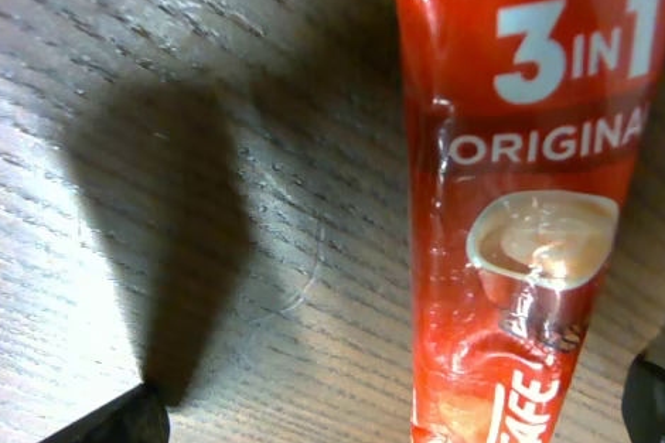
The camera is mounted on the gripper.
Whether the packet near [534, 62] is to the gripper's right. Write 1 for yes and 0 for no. 1
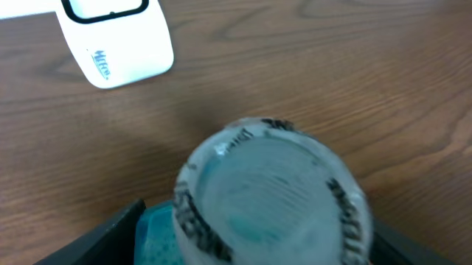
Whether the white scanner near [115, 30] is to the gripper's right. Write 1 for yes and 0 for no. 0
